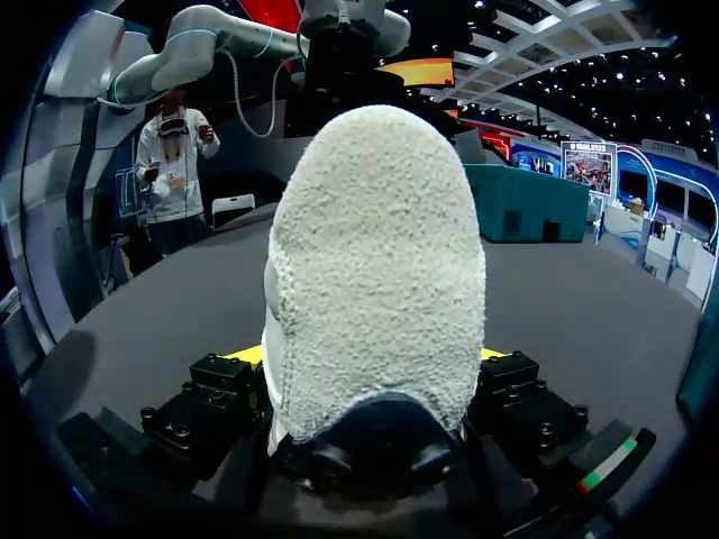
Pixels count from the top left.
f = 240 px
From this vantage point, how far off is point (x=493, y=127)?
Approximately 5.10 meters

How far is point (x=270, y=158) from where the picture was taken?
Approximately 2.36 meters

Q: distance between point (x=278, y=168) and point (x=270, y=158)?
Approximately 0.16 meters

distance from camera to point (x=278, y=168)?
Approximately 2.40 meters

quick check: point (x=337, y=340) or point (x=239, y=248) closer to cam?
Point (x=337, y=340)

how far point (x=493, y=127) from point (x=239, y=248)
Approximately 6.99 meters

